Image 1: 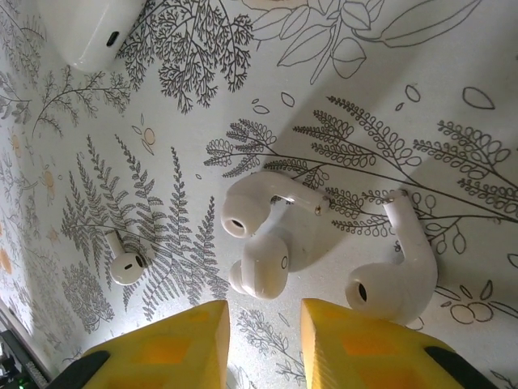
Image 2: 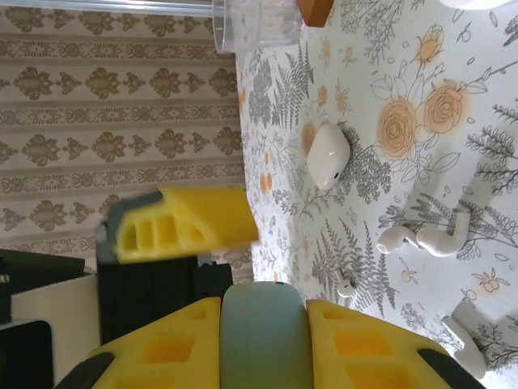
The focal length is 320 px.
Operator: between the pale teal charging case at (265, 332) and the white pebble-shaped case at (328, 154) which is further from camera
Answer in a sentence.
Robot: Between the white pebble-shaped case at (328, 154) and the pale teal charging case at (265, 332), the one that lies farther from the camera is the white pebble-shaped case.
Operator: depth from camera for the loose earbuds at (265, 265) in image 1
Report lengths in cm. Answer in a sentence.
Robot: From the lens, the loose earbuds at (265, 265) in image 1 is about 9.8 cm away.
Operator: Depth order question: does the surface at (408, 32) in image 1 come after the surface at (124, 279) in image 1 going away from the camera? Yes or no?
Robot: no
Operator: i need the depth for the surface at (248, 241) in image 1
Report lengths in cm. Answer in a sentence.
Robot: From the lens, the surface at (248, 241) in image 1 is about 10.6 cm away.
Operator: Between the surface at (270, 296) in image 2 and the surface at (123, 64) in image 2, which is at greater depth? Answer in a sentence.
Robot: Between the surface at (270, 296) in image 2 and the surface at (123, 64) in image 2, the object deeper in the scene is the surface at (123, 64) in image 2.
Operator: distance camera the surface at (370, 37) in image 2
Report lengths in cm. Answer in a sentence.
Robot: The distance between the lens and the surface at (370, 37) in image 2 is 23.7 cm.
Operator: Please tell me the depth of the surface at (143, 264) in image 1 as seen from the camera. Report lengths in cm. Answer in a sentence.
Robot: The surface at (143, 264) in image 1 sits 16.1 cm from the camera.
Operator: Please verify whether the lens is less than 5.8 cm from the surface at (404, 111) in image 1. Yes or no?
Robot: no
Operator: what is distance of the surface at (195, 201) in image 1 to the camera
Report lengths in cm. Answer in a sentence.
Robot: Seen from the camera, the surface at (195, 201) in image 1 lies at a depth of 12.9 cm.
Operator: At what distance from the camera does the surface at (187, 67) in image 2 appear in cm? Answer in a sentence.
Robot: From the lens, the surface at (187, 67) in image 2 is about 74.9 cm away.
